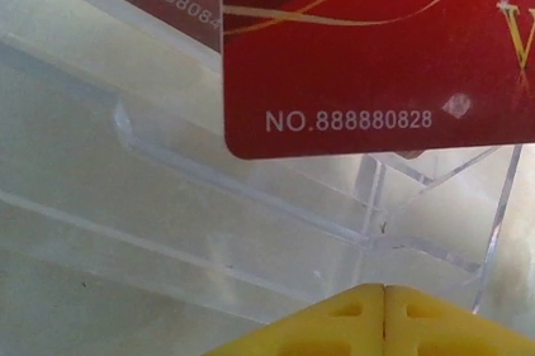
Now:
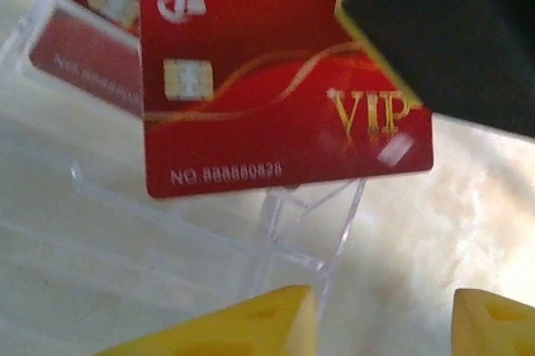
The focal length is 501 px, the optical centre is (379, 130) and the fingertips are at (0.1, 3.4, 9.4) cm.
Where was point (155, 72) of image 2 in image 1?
out of view
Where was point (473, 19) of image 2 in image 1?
out of view
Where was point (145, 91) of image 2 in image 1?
out of view
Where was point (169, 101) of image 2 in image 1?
out of view
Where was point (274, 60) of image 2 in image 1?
out of view
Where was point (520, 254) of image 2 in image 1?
out of view
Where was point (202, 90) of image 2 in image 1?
out of view
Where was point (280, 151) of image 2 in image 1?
[430, 90]
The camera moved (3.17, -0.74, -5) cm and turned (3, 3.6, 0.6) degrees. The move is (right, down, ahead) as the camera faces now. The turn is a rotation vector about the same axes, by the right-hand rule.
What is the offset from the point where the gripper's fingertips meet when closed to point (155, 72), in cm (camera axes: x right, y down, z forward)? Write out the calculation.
In image 1: out of view, so can't triangulate
Estimated depth ≈ 11.0 cm
Right of the camera = (x - centre x) × depth / focal length = (155 - 379) × 11.0 / 501 = -4.9 cm
Down from the camera = (y - centre y) × depth / focal length = (72 - 130) × 11.0 / 501 = -1.3 cm
From the fingertips = (right, down, depth) - fingertips = (-4.9, -1.3, 11.0) - (0.1, 3.4, 9.4) = (-5.0, -4.7, 1.6) cm
Would the fingertips close on that exact spot? no
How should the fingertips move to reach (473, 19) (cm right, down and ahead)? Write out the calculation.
In image 1: out of view, so can't triangulate
Estimated depth ≈ 8.8 cm
Right of the camera = (x - centre x) × depth / focal length = (473 - 379) × 8.8 / 501 = 1.7 cm
Down from the camera = (y - centre y) × depth / focal length = (19 - 130) × 8.8 / 501 = -1.9 cm
From the fingertips = (right, down, depth) - fingertips = (1.7, -1.9, 8.8) - (0.1, 3.4, 9.4) = (1.6, -5.3, -0.6) cm
Would the fingertips close on that exact spot? no
